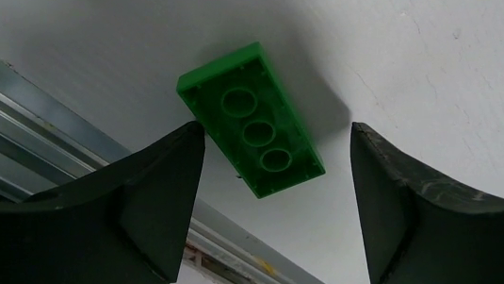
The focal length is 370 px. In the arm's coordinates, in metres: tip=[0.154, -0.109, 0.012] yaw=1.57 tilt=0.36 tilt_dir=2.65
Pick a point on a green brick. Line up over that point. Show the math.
Green brick: pixel (235, 95)
Spot straight below the gripper: (275, 129)
Offset right in the image: about -0.014 m
Offset up in the image: about 0.020 m
Image right, in the arm's axes = (cos(yaw), sin(yaw)) = (cos(1.57), sin(1.57)) = (0.001, 1.000)
Image up, in the arm's axes = (-sin(yaw), cos(yaw)) = (-1.000, 0.001)
Move = offset right * image right + offset up * image up = -0.014 * (0.001, 1.000) + 0.020 * (-1.000, 0.001) = (-0.020, -0.014) m
New position = tip + move = (0.154, -0.109) + (-0.020, -0.014) = (0.134, -0.123) m
Length of the move = sqrt((-0.020)^2 + (-0.014)^2) = 0.024 m
Lined up to begin with (within 0.02 m)? 0.024 >= 0.02, so no
